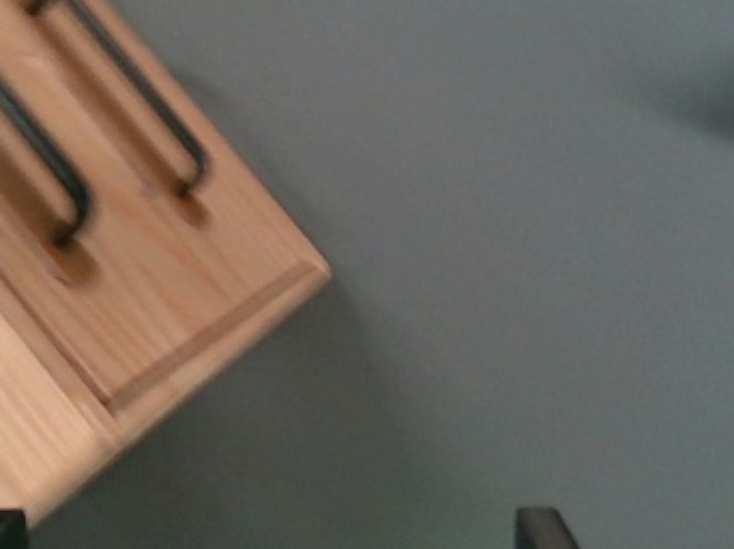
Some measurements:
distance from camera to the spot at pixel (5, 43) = 46.1 centimetres
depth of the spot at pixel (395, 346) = 64.9 centimetres
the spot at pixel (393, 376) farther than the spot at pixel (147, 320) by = 25.8 centimetres
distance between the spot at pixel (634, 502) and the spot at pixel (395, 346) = 21.0 centimetres
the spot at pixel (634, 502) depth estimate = 63.3 centimetres
